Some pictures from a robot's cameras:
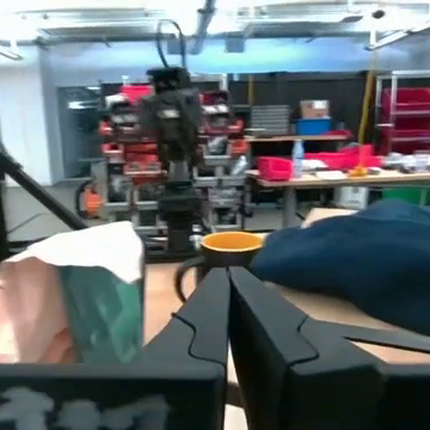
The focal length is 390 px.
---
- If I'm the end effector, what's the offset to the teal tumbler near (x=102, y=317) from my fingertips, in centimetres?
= left: 8.8, down: 14.9 and forward: 19.6
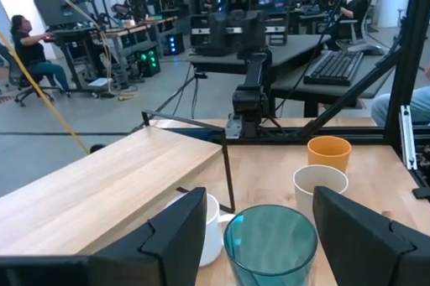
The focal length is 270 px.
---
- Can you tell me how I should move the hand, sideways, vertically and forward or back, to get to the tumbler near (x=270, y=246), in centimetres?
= right: 2.8, down: 14.9 and forward: 15.8
